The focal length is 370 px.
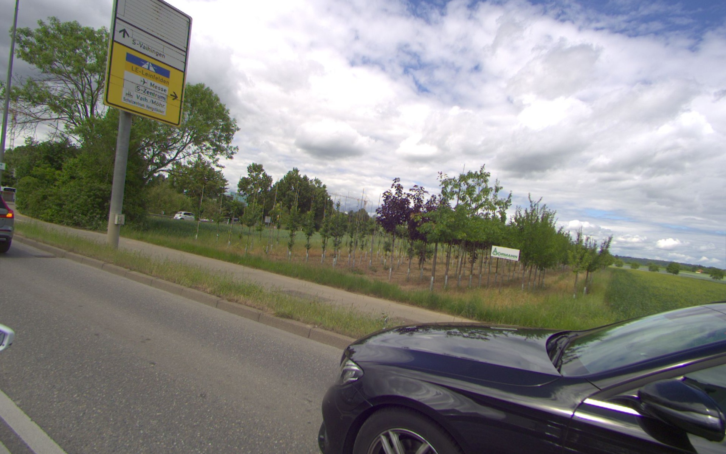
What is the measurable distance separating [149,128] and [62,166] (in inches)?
390

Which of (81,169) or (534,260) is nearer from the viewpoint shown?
(534,260)

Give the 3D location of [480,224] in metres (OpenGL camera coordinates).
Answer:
(5.71, 0.61, -18.48)

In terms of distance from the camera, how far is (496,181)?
23.2 m

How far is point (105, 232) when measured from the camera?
22.9m

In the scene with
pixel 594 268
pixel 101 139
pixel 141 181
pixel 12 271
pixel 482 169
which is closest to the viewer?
pixel 12 271

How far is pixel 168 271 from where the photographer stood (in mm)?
7879

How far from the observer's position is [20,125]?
69.8 ft

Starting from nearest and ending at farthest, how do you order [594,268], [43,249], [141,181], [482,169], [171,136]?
[43,249], [482,169], [594,268], [171,136], [141,181]

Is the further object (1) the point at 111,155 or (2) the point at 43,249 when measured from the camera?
(1) the point at 111,155

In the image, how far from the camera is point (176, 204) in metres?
76.6

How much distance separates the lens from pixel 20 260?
8292 millimetres

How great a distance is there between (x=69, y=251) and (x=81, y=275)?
2.82 metres

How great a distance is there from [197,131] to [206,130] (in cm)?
110

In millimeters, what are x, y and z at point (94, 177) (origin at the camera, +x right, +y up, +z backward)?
(-17724, 3776, -24479)

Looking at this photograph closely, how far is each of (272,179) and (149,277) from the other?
55356 millimetres

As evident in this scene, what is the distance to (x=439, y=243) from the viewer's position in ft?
52.4

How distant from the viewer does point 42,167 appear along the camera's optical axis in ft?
84.5

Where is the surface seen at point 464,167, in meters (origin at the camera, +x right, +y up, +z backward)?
(4.53, 3.03, -16.98)

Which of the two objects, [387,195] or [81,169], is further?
[81,169]

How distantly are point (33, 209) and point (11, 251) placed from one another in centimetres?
2114

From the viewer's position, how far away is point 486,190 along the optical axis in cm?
1942

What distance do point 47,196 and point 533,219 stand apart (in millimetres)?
30384
